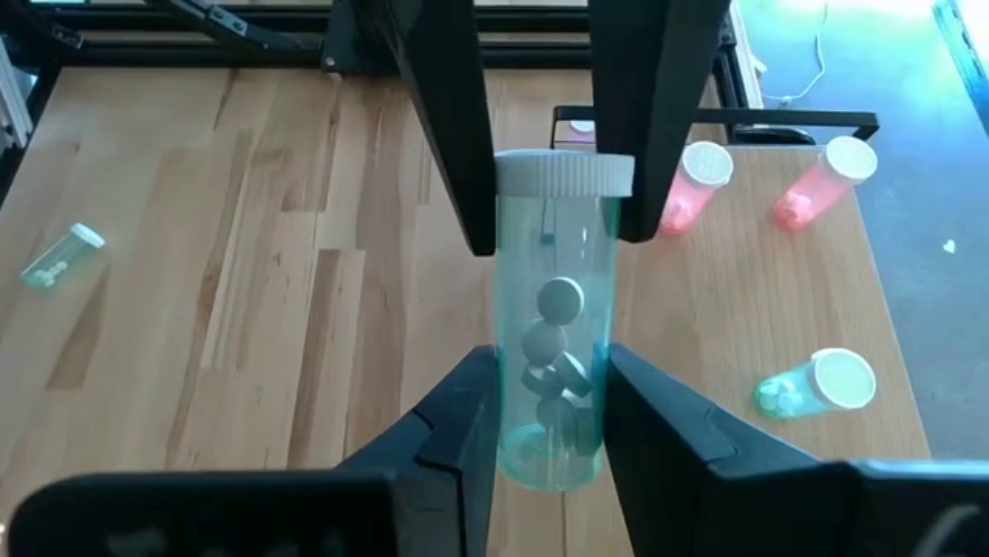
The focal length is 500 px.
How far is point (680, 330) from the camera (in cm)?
29.0
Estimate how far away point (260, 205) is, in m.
0.483
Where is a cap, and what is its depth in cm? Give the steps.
Location: (541, 172)
Opposite edges: (498, 173), (632, 173)
Span in the image = 632 - 498 = 134 px
Real span ~ 2.4 cm
Depth = focal length * real span / span in the image = 500 * 2.4 / 134 = 9.0 cm
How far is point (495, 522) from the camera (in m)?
0.383
